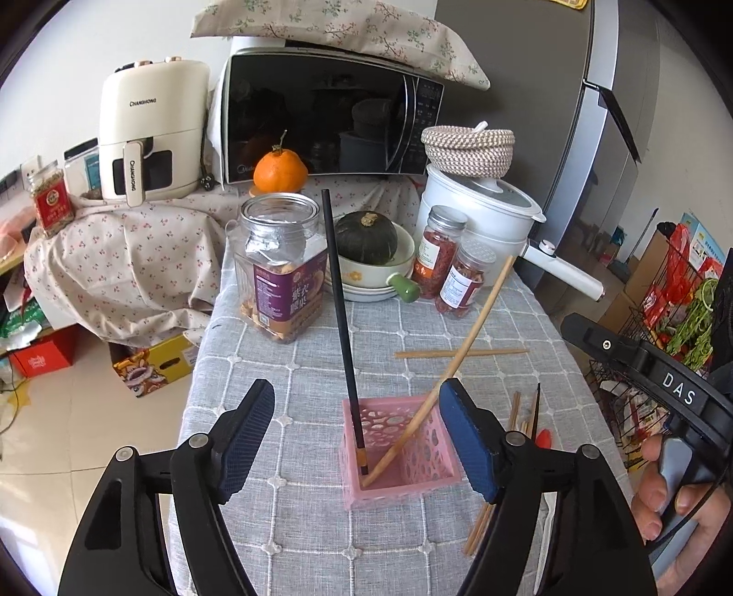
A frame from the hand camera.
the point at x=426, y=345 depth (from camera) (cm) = 39.1
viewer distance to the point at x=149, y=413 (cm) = 51.4
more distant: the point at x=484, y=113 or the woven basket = point at x=484, y=113
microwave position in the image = x=329, y=114
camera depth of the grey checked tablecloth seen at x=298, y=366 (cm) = 33.2
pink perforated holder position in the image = x=403, y=463
